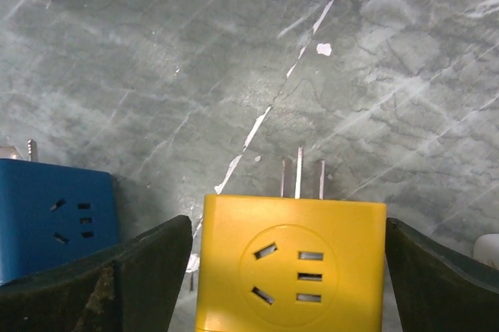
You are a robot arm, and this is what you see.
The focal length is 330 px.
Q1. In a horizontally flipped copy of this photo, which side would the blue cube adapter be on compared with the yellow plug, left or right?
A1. right

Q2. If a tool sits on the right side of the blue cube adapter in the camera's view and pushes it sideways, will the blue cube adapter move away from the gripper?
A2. yes

